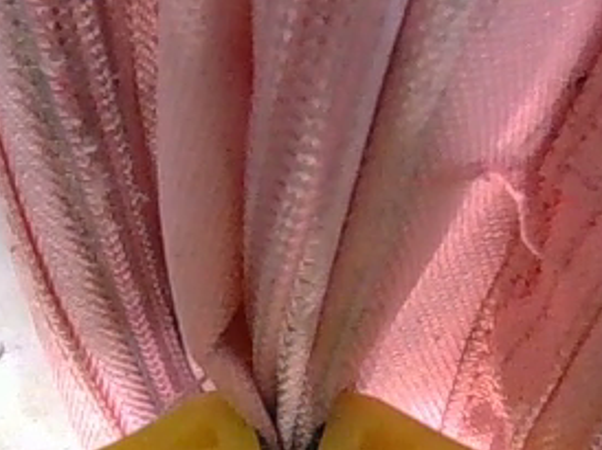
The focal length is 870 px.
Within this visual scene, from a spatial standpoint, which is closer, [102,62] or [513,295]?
[102,62]

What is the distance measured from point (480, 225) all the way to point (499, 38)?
0.029 m

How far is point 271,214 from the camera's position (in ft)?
0.270

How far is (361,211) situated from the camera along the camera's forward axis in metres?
0.085

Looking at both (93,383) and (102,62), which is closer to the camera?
(102,62)

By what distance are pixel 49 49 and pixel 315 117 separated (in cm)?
3.0

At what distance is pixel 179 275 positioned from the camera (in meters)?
0.095

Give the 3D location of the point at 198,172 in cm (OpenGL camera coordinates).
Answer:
(-1.1, 0.6, -8.9)

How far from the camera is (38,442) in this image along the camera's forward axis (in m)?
0.161

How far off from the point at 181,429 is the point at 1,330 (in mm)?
71

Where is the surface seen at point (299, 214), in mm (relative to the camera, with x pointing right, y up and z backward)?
(0, 1, -82)

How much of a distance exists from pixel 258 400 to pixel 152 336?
26 millimetres

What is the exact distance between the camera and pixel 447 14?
76 millimetres

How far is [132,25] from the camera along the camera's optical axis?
0.089m

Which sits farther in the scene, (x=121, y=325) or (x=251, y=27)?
(x=121, y=325)

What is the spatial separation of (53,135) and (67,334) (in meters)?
0.028

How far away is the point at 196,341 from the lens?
0.097 metres

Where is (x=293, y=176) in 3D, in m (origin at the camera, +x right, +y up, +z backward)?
(-0.001, 0.005, -0.080)

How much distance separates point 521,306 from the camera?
0.110 metres

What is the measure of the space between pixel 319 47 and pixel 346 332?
0.030 meters

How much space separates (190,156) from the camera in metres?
0.088
